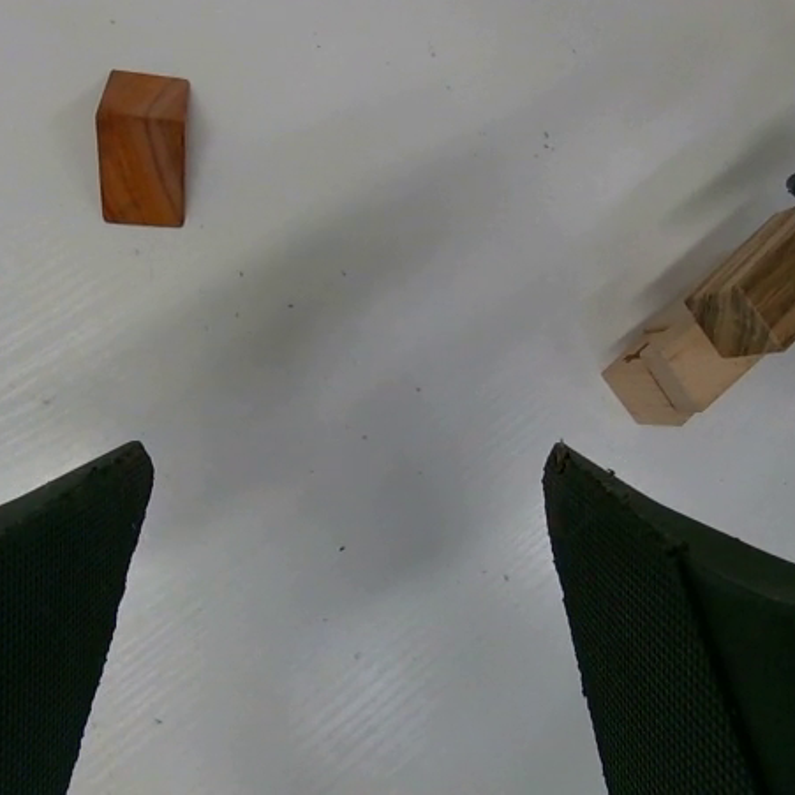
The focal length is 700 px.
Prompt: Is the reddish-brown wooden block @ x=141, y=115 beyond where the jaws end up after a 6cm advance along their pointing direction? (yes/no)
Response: Yes

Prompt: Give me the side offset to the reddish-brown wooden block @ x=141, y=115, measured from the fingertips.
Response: 7cm to the left

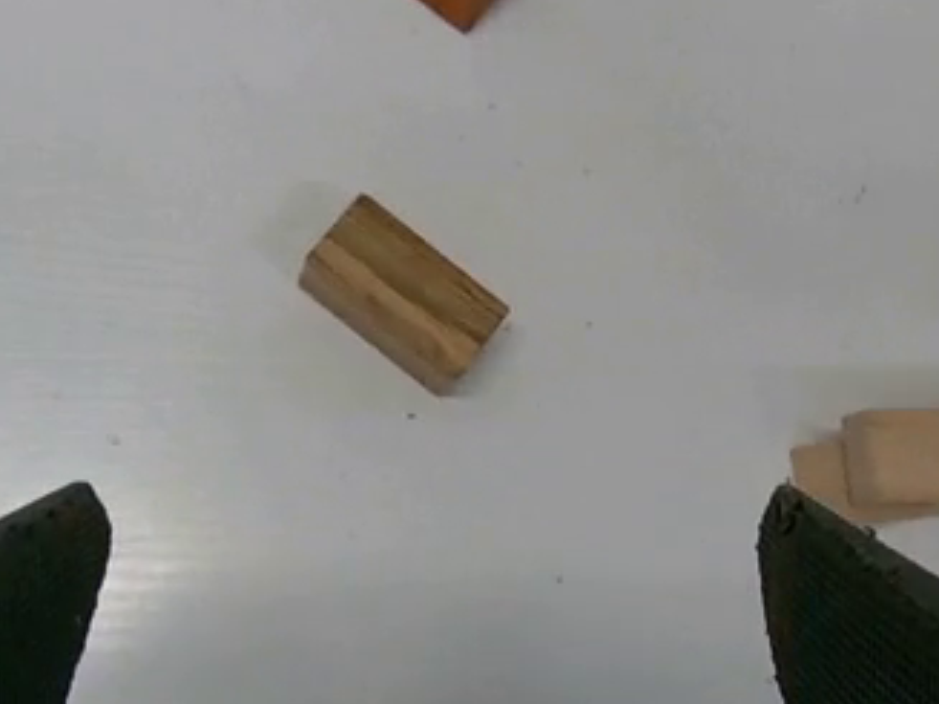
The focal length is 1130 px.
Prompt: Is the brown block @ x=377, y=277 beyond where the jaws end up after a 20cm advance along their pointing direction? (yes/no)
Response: No

